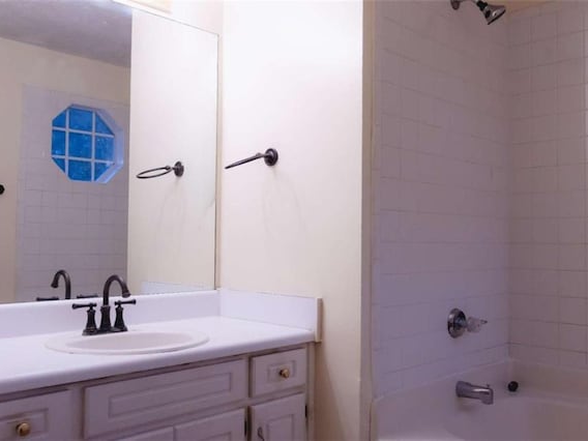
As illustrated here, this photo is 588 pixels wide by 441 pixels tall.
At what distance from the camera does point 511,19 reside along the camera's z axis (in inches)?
101

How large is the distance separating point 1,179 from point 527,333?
2061mm

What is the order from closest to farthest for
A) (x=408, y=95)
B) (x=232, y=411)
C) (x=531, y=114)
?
(x=232, y=411)
(x=408, y=95)
(x=531, y=114)

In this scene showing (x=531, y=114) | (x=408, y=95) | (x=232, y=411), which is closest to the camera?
(x=232, y=411)

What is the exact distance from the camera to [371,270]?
186 cm

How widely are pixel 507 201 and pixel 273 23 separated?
1222mm

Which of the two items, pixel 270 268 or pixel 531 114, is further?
pixel 531 114

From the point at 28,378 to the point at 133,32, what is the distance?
135 centimetres

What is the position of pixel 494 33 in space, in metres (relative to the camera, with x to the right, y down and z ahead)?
(0.84, -0.78, 2.49)

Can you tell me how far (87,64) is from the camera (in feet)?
6.80

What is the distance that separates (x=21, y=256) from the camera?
1891 millimetres

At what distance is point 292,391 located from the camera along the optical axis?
74.4 inches

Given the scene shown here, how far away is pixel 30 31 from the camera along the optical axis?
6.33 feet

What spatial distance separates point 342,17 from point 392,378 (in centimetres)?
119

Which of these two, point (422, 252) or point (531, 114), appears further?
point (531, 114)

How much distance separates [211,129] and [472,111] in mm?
1035

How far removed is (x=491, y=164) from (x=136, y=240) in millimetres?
1439

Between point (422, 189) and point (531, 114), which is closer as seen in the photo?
point (422, 189)

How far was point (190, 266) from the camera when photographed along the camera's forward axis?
230 cm

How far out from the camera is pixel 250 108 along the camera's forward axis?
2.25 metres

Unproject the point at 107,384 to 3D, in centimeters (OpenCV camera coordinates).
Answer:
(-46, 41, 147)

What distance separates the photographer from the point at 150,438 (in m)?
1.54

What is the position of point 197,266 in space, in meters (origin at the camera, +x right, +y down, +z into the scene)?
(-0.38, 0.18, 2.31)
